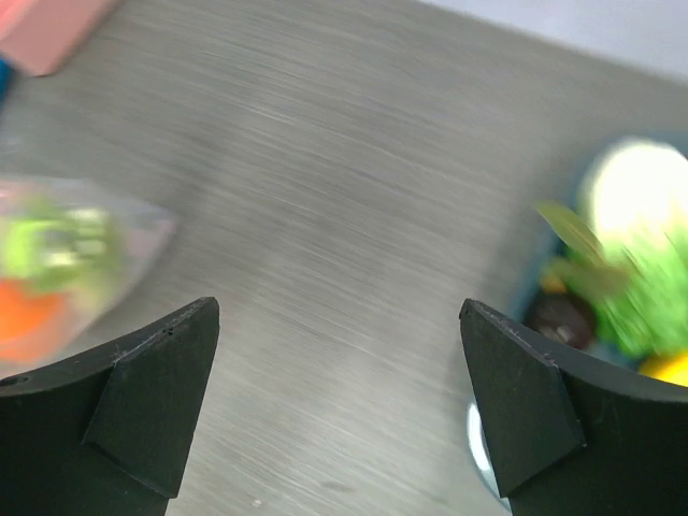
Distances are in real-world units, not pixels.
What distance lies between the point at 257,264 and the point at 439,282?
205 mm

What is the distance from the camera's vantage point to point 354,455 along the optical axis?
0.433 meters

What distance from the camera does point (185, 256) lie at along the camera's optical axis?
49.6 cm

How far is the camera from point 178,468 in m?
0.116

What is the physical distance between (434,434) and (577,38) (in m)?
0.464

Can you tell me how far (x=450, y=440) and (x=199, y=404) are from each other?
0.361 metres

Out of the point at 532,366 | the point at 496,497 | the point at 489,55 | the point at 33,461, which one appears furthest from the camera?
the point at 489,55

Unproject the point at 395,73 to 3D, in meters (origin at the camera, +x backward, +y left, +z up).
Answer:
(-0.507, -0.060, 0.222)

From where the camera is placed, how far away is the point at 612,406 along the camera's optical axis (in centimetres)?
6.5

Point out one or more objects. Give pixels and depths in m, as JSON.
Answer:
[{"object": "bag", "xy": [76, 242], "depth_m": 0.256}]

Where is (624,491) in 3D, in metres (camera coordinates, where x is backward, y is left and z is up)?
(-0.067, -0.045, -0.037)

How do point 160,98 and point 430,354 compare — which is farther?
point 160,98

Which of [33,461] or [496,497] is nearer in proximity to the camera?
[33,461]

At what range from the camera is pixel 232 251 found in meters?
0.490

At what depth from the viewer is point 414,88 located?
19.68 inches

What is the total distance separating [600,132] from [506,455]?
470 millimetres

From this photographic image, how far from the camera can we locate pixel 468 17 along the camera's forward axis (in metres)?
0.509

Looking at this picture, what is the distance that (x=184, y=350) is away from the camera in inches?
4.65
